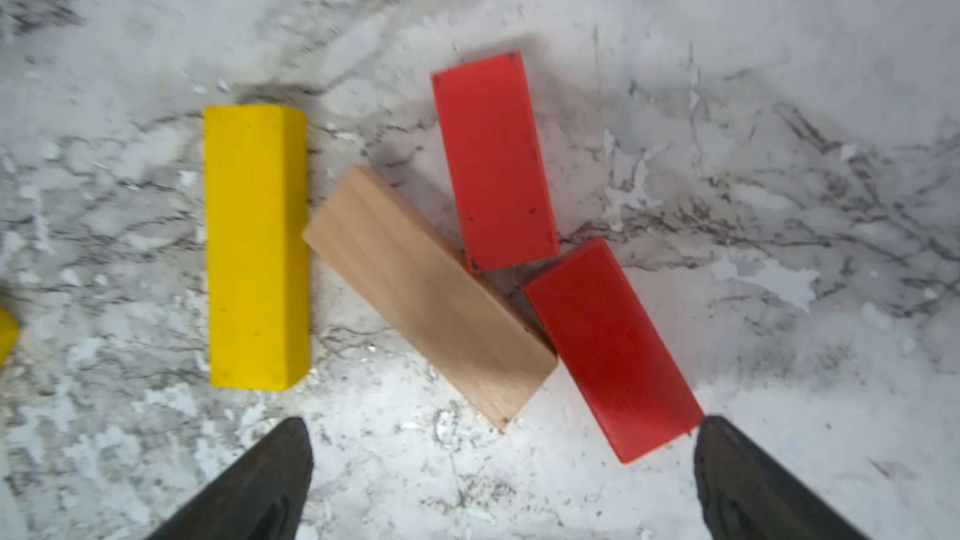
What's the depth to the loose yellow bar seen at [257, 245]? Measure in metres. 0.134 meters
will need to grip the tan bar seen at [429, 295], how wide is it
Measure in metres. 0.031 meters
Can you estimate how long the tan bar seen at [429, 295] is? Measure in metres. 0.089 meters
